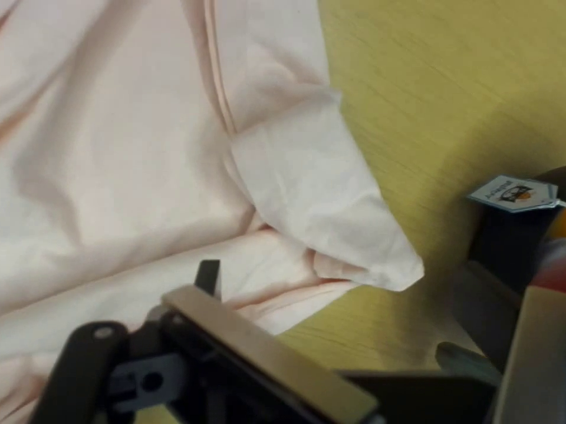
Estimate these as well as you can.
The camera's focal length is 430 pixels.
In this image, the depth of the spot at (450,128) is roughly 30cm.
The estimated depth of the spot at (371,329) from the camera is 32cm.
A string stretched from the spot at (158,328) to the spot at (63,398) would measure 3cm.
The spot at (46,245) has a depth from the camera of 21cm.
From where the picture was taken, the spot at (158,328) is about 11cm away.
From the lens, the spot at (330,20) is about 24cm away.
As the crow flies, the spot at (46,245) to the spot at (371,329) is 22cm.
